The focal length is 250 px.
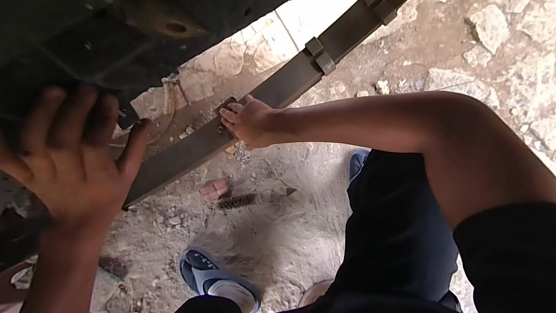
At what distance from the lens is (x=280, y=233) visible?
715 mm

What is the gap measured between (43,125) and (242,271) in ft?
2.077

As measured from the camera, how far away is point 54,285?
9.12 inches

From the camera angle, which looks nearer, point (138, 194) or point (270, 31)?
point (138, 194)

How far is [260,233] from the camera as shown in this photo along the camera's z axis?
72.1cm

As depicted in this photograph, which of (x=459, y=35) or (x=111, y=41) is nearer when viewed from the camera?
(x=111, y=41)

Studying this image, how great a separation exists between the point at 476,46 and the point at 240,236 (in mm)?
989

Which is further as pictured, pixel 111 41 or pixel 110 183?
pixel 110 183

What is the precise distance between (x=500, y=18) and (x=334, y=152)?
734mm

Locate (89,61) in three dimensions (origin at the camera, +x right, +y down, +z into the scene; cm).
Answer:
(-11.7, -5.9, 15.3)

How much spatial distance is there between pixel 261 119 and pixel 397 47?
695 mm

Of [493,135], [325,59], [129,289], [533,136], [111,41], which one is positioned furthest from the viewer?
[533,136]

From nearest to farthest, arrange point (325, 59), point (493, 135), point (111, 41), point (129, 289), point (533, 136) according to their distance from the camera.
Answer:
point (111, 41) → point (493, 135) → point (325, 59) → point (129, 289) → point (533, 136)

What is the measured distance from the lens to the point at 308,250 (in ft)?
2.341

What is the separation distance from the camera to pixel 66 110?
7.06 inches

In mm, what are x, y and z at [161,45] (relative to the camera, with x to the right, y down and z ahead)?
(-96, -92, 204)

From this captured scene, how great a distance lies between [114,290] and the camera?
0.667 meters

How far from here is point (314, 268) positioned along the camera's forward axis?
2.321 feet

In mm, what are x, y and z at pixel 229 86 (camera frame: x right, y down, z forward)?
(-159, -231, 817)

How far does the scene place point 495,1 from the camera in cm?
84.5

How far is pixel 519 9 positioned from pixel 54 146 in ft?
4.165

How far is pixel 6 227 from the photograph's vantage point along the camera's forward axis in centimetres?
37.6

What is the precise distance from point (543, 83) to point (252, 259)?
3.570 feet
